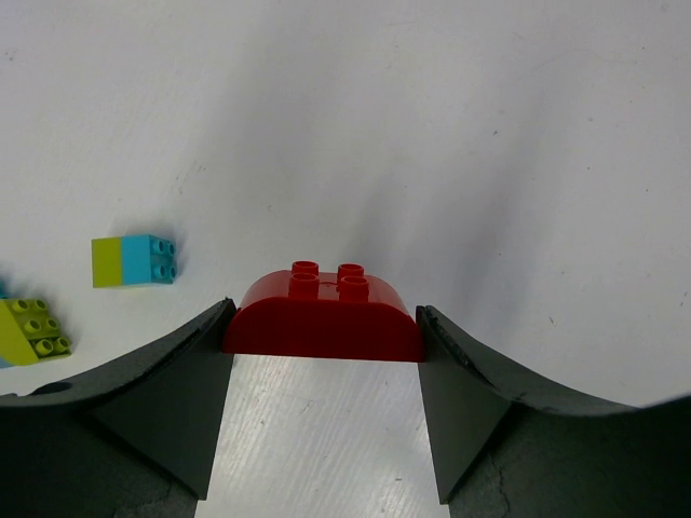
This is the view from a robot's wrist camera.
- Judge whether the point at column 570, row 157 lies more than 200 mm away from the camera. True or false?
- true
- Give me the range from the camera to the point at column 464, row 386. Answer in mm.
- The depth is 90 mm.
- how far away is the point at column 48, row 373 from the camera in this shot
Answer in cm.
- It's about 29.3 cm away.
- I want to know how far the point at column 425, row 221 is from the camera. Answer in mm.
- The camera is 294 mm from the point at column 425, row 221.
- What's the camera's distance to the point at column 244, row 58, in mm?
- Approximately 308 mm.
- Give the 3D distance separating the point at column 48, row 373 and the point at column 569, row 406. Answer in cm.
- Around 33.8 cm.
